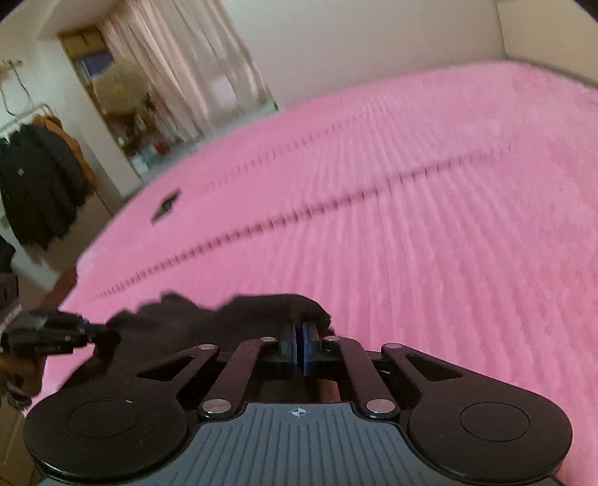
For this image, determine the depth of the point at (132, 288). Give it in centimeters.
47.5 cm.
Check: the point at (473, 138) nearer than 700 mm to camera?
Yes.
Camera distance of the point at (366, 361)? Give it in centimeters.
8.0 cm.
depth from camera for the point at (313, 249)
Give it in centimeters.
32.5 cm.
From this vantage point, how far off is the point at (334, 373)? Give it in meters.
0.093 m.
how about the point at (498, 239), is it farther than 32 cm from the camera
No.
